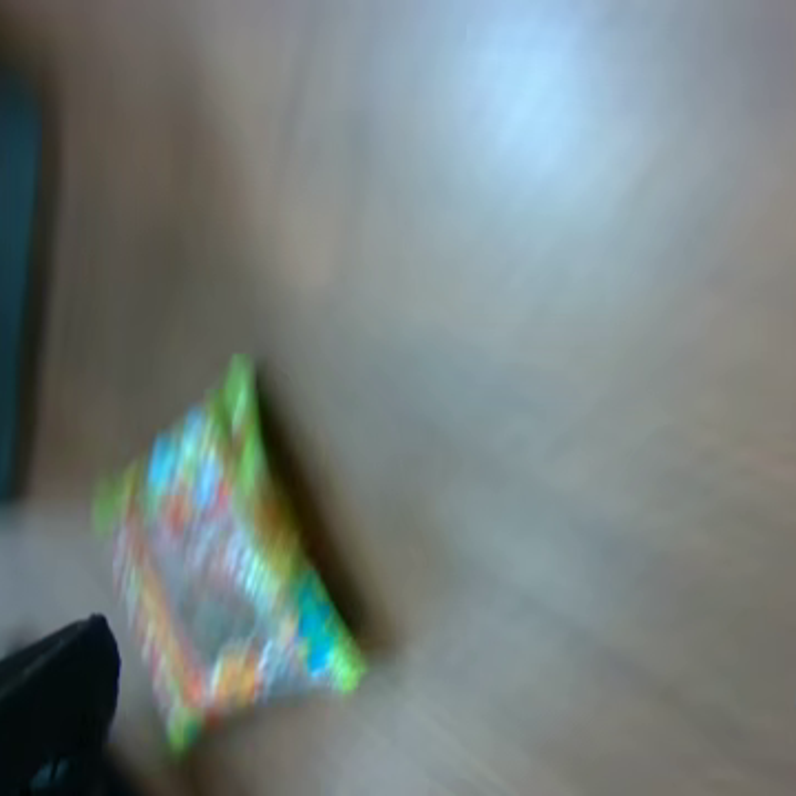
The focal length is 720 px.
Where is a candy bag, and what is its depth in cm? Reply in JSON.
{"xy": [237, 629], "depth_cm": 31.3}
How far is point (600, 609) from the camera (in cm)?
23.4
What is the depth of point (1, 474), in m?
0.48
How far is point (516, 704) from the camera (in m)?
0.26
